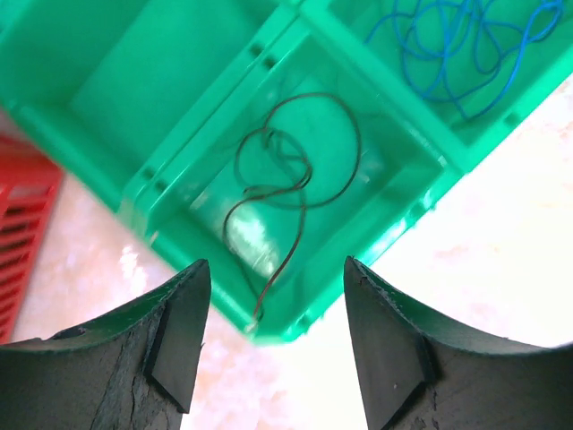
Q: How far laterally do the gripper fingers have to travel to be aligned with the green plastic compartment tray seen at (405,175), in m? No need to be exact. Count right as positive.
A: +0.09
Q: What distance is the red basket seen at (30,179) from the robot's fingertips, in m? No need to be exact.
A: 0.19
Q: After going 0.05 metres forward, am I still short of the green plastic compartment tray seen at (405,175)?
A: yes
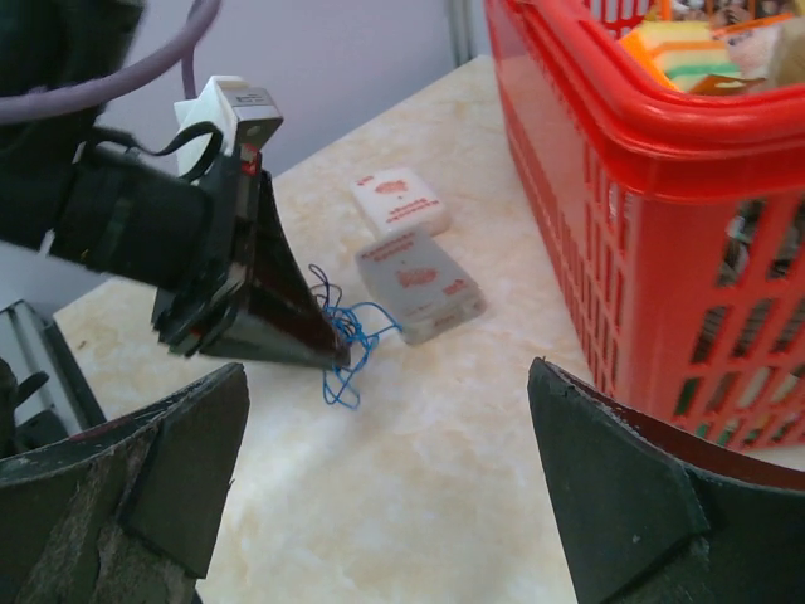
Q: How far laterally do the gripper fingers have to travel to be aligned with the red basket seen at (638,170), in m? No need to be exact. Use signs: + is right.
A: +0.06
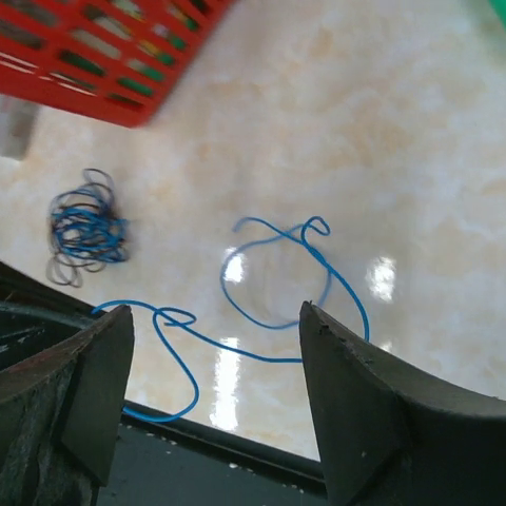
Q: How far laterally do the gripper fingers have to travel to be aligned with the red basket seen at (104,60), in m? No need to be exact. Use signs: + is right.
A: -0.08
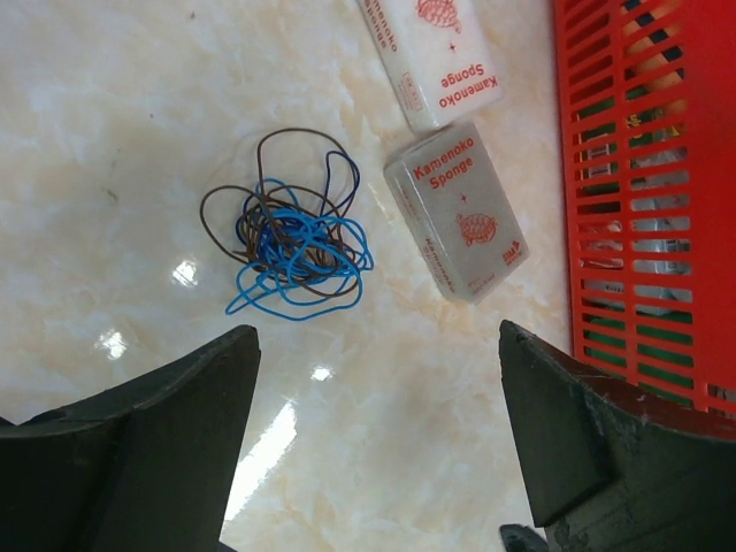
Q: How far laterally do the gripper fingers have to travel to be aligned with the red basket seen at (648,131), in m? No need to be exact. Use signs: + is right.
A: +0.18
